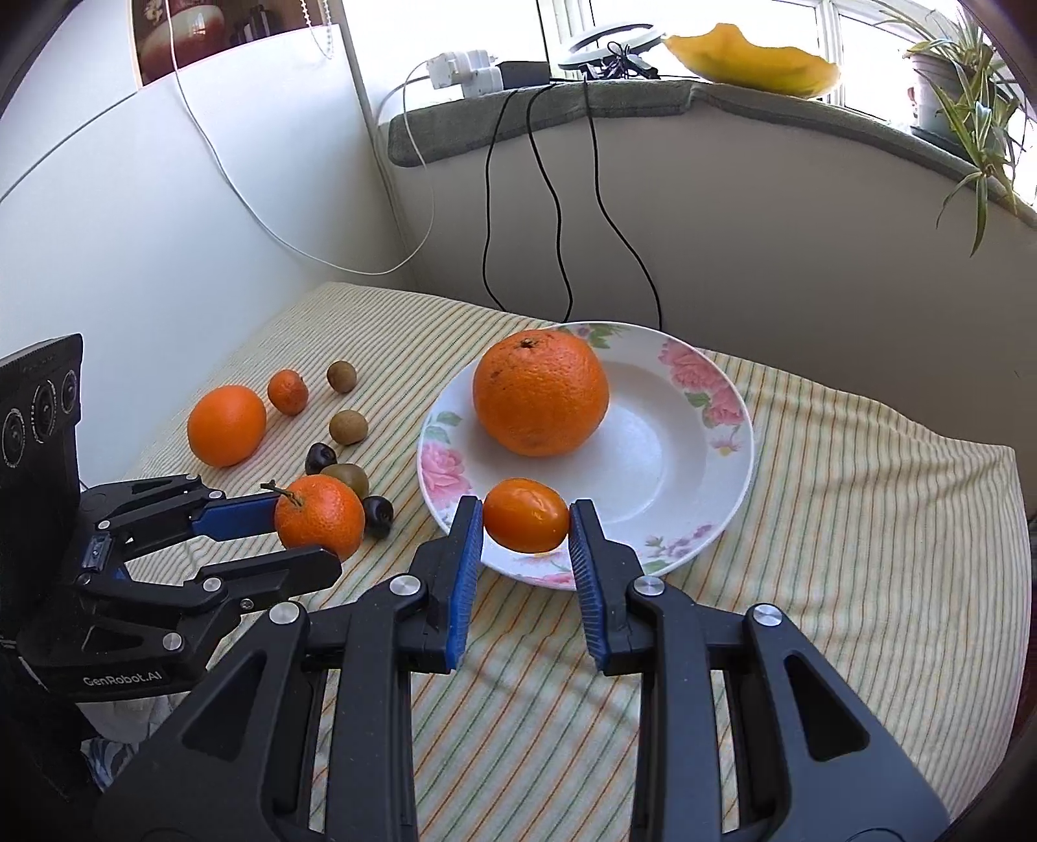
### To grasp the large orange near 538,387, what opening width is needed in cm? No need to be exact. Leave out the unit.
7

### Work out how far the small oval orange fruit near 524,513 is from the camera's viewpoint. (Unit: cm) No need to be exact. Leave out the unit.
11

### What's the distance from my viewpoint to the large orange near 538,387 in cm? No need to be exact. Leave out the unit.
19

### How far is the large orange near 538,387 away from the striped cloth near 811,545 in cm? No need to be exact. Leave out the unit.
17

